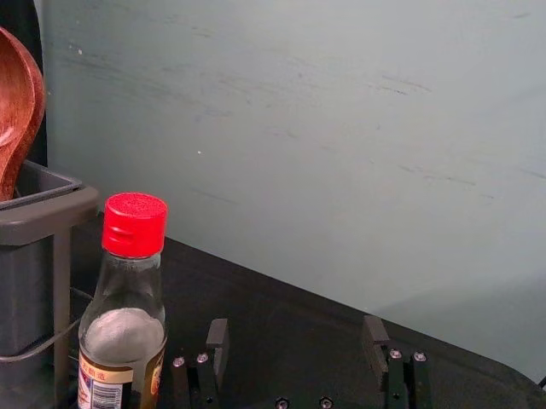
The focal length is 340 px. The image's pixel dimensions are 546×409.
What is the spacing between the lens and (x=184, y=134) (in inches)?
29.36

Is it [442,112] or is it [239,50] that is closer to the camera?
[442,112]

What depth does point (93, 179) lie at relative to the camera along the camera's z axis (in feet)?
2.79

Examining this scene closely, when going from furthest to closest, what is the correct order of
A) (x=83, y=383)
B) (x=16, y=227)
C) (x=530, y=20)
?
(x=530, y=20)
(x=83, y=383)
(x=16, y=227)

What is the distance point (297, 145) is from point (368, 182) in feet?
0.53

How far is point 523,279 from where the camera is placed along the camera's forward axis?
64.8 cm

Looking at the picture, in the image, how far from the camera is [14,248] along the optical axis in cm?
16.2

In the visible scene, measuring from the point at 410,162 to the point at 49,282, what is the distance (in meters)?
0.61

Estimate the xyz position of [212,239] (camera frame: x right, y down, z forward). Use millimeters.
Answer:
(-146, 82, 813)

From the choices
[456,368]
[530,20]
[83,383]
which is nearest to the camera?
[83,383]

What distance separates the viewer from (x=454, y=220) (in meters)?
0.65

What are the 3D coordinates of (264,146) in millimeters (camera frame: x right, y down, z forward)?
(-17, -124, 707)

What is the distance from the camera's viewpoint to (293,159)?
2.295 ft

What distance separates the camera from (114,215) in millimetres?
154

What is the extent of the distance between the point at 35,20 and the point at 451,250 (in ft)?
3.30

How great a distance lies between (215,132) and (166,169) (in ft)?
0.52

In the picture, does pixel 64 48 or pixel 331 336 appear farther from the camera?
pixel 64 48

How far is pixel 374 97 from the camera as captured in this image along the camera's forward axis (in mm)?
619

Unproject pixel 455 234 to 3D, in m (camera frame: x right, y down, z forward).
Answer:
(0.359, 0.058, 0.657)

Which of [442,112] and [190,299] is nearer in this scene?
[190,299]

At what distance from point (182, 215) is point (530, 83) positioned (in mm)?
730

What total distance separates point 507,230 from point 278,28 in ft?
1.88

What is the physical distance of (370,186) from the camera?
0.67m
